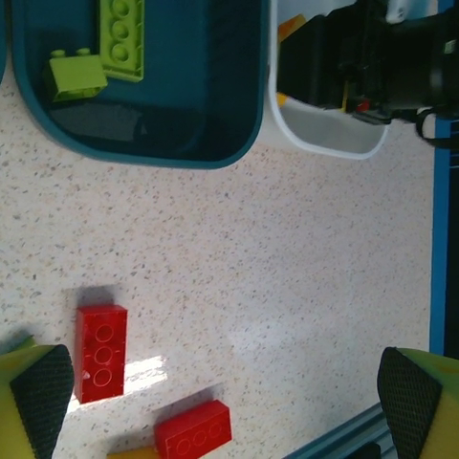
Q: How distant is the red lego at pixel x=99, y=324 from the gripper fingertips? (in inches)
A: 7.5 in
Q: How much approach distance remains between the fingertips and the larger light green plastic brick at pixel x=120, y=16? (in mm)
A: 231 mm
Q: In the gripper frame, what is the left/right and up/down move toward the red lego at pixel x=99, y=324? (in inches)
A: Left by 3.5 in, down by 4.1 in
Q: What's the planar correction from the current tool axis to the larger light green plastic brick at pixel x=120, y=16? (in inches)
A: Left by 3.0 in, up by 3.5 in
